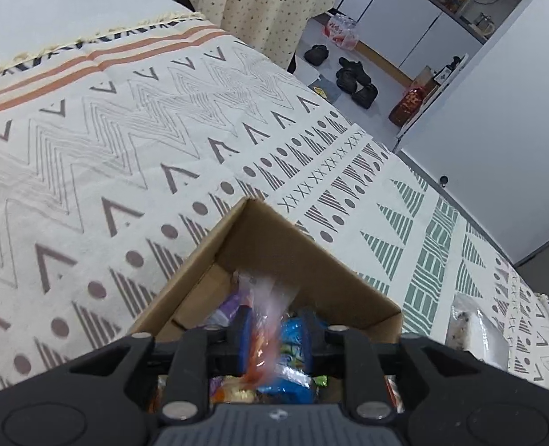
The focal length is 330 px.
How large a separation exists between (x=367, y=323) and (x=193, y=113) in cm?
33.9

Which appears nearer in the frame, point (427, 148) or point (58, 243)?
point (58, 243)

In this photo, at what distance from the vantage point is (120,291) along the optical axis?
0.803 feet

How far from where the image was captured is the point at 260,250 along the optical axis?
0.848 ft

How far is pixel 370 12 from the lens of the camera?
210.6cm

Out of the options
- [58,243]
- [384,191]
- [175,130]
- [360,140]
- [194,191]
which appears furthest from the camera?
[360,140]

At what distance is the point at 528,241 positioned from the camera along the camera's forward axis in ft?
4.316

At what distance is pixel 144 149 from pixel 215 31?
15.06 inches

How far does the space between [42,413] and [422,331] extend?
1.333 ft

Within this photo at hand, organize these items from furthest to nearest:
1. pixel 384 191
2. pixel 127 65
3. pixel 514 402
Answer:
pixel 384 191, pixel 127 65, pixel 514 402

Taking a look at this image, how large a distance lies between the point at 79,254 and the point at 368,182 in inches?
16.32

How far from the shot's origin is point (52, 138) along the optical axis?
0.982 feet

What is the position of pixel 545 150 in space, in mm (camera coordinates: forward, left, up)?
(1070, -1197, 336)

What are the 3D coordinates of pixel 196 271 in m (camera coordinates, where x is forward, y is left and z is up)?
(0.221, 0.054, -0.033)

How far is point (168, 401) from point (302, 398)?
0.184m

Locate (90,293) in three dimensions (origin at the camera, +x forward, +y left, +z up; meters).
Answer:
(0.233, 0.149, -0.055)

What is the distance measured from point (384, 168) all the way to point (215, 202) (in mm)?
332

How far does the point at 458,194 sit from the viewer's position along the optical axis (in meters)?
1.443

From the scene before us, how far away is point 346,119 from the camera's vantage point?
0.587m

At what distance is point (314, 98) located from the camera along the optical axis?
586 mm

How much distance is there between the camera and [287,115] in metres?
0.524

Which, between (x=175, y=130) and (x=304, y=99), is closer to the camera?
(x=175, y=130)

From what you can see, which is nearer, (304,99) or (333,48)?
(304,99)
